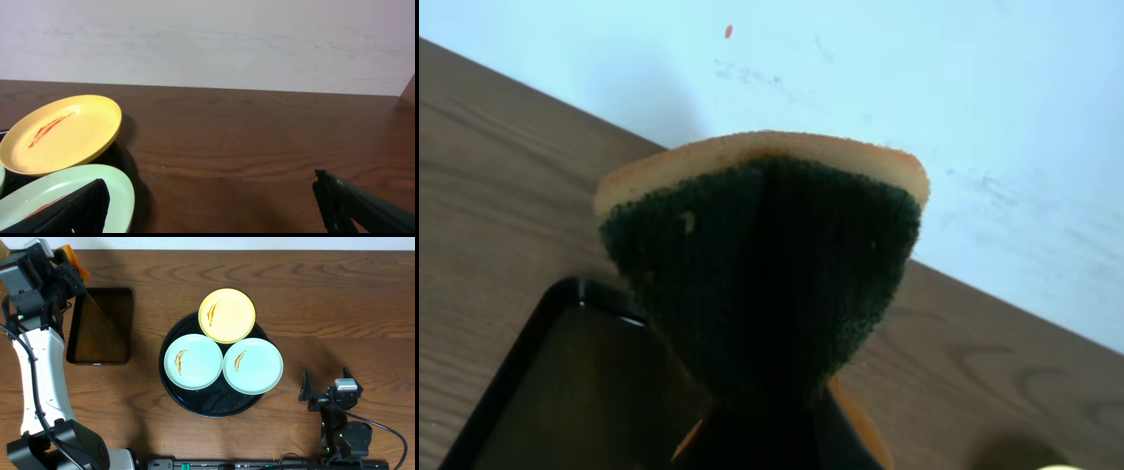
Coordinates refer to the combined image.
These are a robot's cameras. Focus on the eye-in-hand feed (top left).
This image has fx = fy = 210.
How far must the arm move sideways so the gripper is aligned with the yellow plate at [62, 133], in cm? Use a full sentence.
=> The horizontal offset in the image from the tool tip to the yellow plate at [62, 133] is 25.2 centimeters left.
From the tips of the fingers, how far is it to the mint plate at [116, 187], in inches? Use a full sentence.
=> Measured from the fingertips, the mint plate at [116, 187] is 8.2 inches away.
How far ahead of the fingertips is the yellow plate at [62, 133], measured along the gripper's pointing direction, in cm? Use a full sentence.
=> The along-axis distance from the fingertips to the yellow plate at [62, 133] works out to 24.4 centimeters.
